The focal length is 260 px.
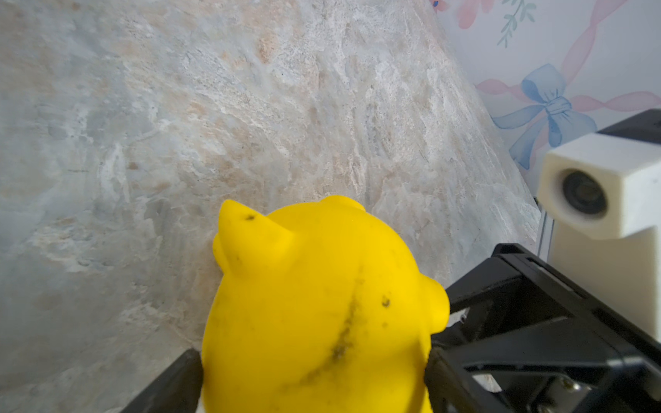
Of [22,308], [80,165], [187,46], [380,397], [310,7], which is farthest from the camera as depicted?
[310,7]

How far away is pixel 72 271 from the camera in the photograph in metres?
0.12

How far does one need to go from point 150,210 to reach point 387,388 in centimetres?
14.3

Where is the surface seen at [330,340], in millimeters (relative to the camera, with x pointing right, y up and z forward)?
(0, -40, 82)

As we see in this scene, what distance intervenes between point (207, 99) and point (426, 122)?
272mm

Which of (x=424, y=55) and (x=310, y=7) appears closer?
(x=310, y=7)

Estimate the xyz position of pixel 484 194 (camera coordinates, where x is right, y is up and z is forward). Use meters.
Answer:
(0.227, 0.016, 0.398)

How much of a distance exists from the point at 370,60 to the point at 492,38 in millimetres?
298

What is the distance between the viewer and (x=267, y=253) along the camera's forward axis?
9.0 cm

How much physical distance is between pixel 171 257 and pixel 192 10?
16.8cm

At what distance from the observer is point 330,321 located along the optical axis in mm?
83

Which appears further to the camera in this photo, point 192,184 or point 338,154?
point 338,154

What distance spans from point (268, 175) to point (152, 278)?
0.312 feet

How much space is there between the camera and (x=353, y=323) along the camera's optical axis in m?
0.08

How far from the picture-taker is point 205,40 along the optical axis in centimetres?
18.6

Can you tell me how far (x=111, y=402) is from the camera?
11.2 centimetres

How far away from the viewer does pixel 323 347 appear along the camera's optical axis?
0.08m

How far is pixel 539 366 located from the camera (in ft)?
0.36

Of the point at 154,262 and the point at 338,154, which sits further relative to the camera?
the point at 338,154

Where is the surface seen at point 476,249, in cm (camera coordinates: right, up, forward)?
(18.7, -5.2, 34.3)

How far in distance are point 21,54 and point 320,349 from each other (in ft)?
0.65

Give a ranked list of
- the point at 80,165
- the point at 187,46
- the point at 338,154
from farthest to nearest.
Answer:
1. the point at 338,154
2. the point at 187,46
3. the point at 80,165

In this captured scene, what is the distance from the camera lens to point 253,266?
0.293ft
